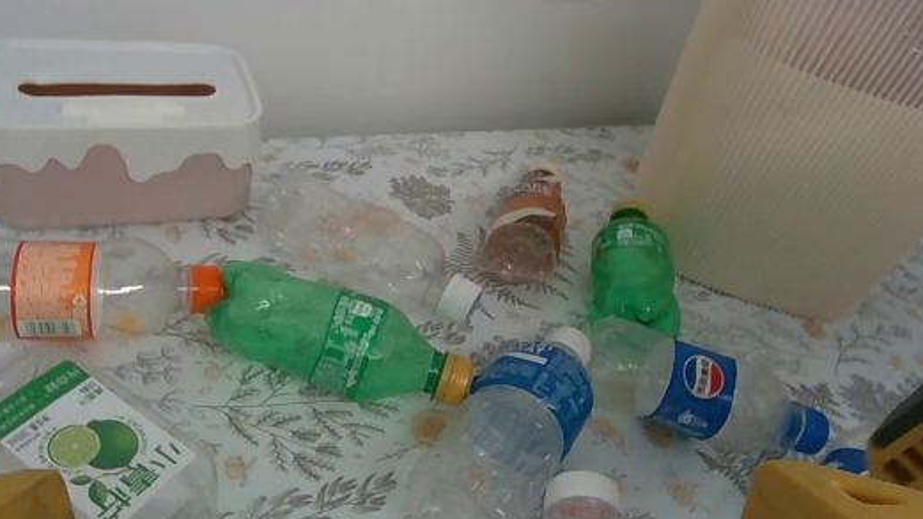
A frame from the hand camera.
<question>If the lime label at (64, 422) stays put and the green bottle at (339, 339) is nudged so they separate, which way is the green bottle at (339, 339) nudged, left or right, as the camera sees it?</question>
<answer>right</answer>
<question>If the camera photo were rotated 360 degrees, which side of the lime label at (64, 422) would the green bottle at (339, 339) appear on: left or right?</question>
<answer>right</answer>
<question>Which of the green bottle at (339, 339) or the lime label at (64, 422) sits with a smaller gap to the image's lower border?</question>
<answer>the lime label</answer>
